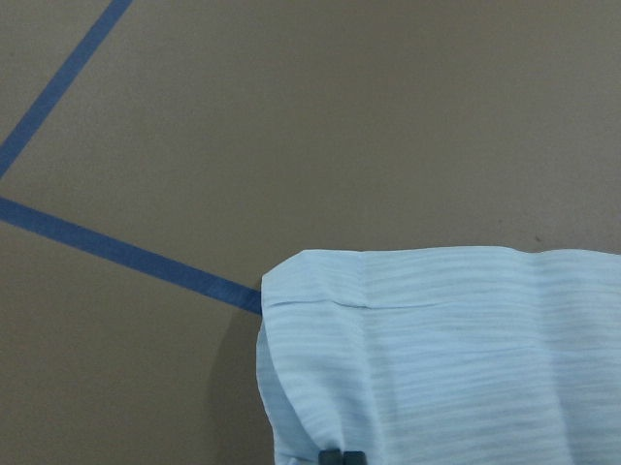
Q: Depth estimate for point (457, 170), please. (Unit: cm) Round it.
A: around 24 cm
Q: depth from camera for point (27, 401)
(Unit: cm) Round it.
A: around 17 cm
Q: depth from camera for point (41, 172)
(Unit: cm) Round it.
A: around 21 cm
